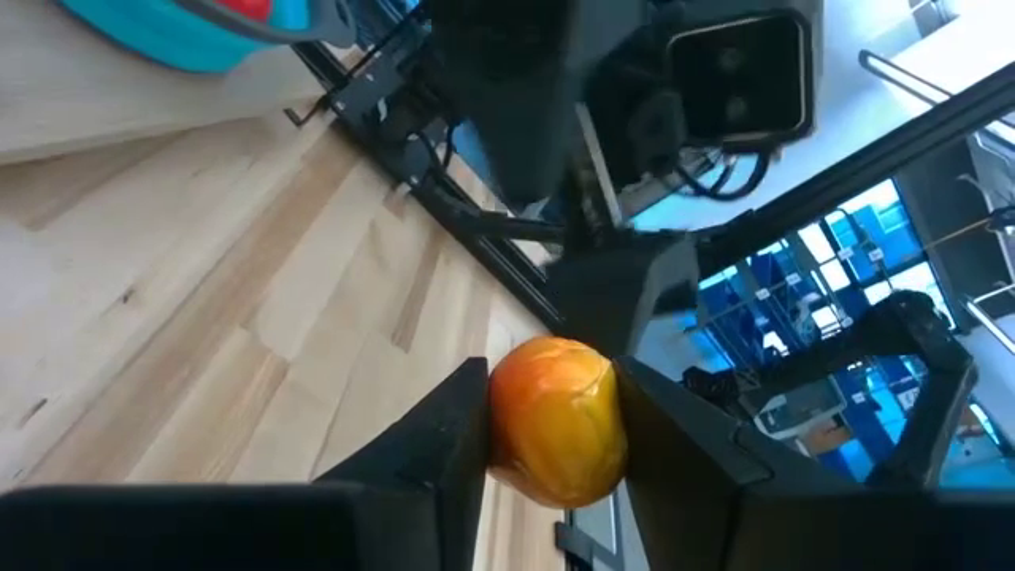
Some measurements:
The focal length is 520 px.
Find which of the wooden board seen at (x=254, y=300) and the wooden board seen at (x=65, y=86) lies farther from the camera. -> wooden board seen at (x=254, y=300)
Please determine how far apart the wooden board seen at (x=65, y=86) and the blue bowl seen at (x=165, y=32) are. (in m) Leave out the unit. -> 0.061
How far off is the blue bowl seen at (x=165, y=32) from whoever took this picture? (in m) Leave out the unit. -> 0.300
